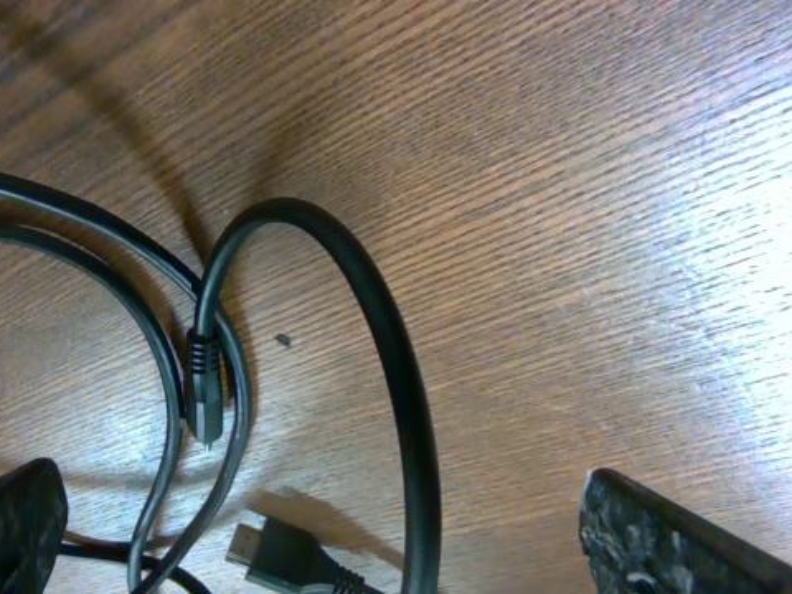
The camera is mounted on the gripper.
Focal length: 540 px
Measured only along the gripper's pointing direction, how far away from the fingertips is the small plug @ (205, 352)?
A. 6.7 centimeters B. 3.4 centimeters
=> A
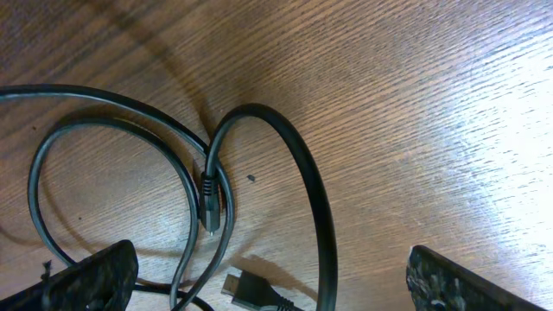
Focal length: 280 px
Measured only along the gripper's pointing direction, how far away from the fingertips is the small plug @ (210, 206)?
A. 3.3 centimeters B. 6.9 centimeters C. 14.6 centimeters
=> B
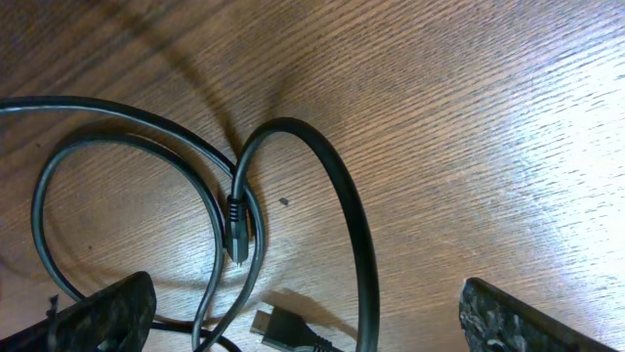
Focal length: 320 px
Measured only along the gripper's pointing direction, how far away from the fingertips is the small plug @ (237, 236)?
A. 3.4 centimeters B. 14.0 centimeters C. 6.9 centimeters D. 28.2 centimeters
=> C
